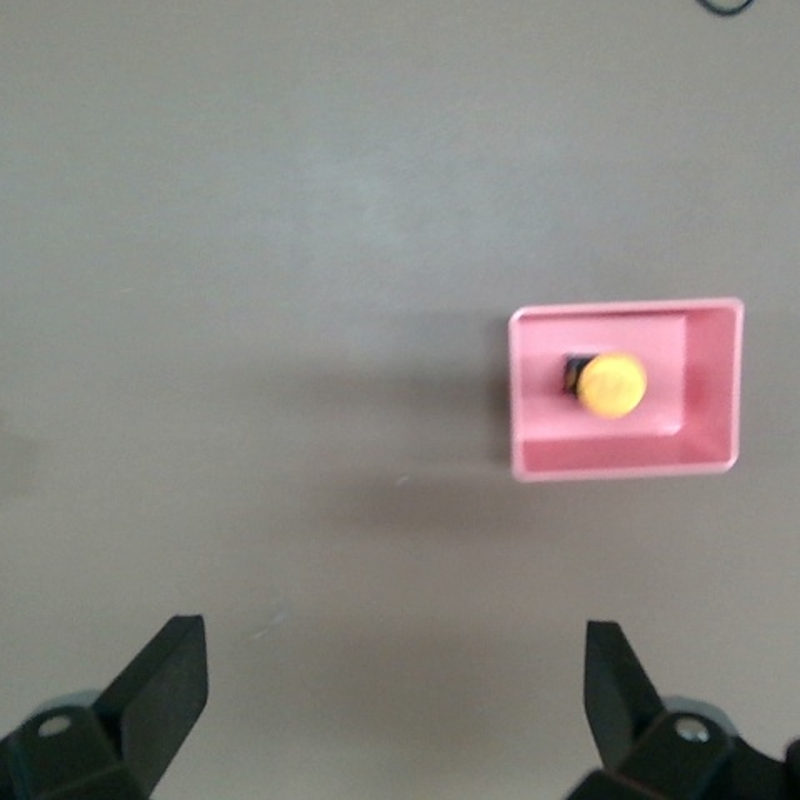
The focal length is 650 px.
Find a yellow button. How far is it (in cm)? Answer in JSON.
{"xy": [612, 384], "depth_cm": 38.7}
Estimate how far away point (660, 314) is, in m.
0.47
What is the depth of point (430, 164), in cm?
44.6
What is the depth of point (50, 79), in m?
0.43
